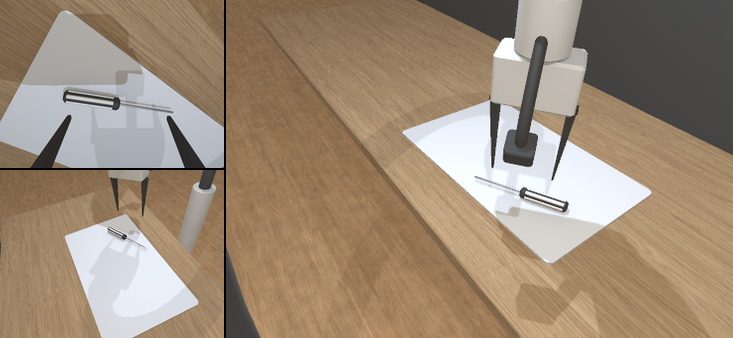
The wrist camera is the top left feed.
Of the two, pixel (x=118, y=25) and the screwdriver located at (x=98, y=101), the farther is the screwdriver located at (x=98, y=101).
Comparing pixel (x=163, y=77) and pixel (x=34, y=147), the smaller distance from the camera belongs to pixel (x=163, y=77).
Of the two, pixel (x=72, y=150) and pixel (x=80, y=8), the one nearest the camera is pixel (x=80, y=8).
Between pixel (x=112, y=108) and pixel (x=97, y=163), the more distant from the lens is pixel (x=97, y=163).
The segment joining the screwdriver located at (x=98, y=101) and pixel (x=118, y=25) has a length of 4.0 inches.
